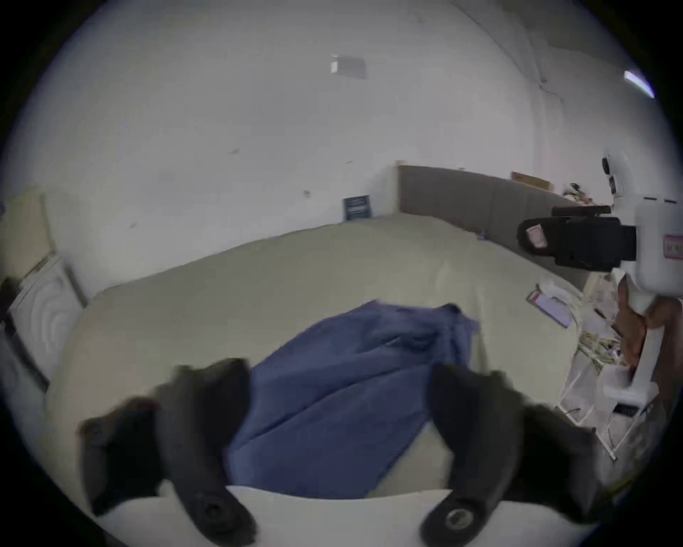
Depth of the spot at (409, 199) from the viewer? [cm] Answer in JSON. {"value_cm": 112}
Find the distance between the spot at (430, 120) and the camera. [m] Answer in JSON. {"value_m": 1.10}
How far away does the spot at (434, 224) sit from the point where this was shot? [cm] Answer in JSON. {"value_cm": 91}
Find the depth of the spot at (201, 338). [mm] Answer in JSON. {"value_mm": 379}
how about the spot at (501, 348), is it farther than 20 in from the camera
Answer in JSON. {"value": false}
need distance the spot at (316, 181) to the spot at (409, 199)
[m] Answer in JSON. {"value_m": 0.56}
